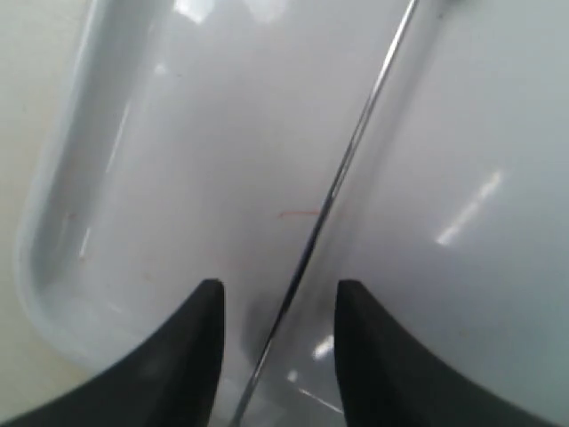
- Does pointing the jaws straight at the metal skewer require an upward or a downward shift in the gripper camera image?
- Up
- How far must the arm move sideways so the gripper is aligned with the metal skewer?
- 0.031 m to the right
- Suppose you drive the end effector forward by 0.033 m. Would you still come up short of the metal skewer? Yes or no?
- No
